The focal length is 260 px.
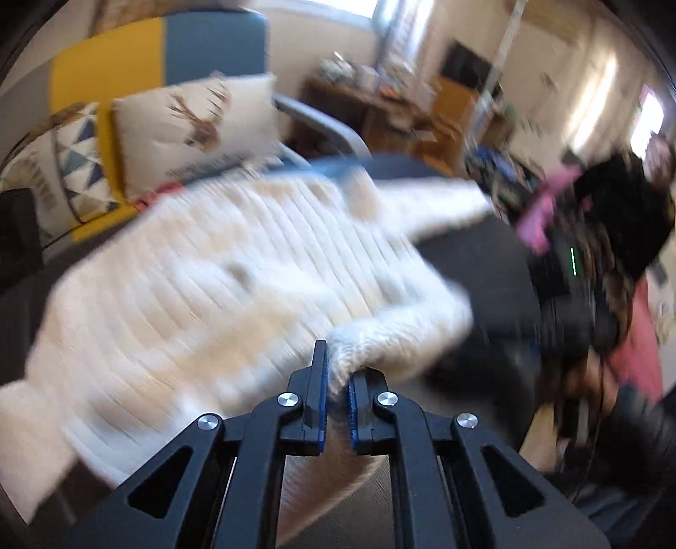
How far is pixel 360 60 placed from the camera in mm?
1060

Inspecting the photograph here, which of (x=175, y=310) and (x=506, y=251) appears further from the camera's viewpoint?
(x=506, y=251)

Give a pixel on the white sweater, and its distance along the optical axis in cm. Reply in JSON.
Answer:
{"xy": [220, 287], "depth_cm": 21.5}

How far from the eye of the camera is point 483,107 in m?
1.05

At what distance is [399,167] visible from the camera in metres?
0.53

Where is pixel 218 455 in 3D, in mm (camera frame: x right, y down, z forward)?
(-34, 51, 60)

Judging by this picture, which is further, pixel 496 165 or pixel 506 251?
pixel 496 165

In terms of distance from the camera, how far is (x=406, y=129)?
1.14 meters

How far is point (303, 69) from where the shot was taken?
37.25 inches

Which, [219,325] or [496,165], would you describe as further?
[496,165]

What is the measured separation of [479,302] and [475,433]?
308mm

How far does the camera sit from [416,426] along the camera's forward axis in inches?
2.66

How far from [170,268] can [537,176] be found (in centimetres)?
270.7

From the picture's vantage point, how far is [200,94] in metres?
0.51

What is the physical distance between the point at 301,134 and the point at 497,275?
123.9 cm

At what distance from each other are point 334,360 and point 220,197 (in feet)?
0.95

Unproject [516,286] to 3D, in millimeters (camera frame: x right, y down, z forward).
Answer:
(316, 3, 367)

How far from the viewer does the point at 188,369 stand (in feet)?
0.55
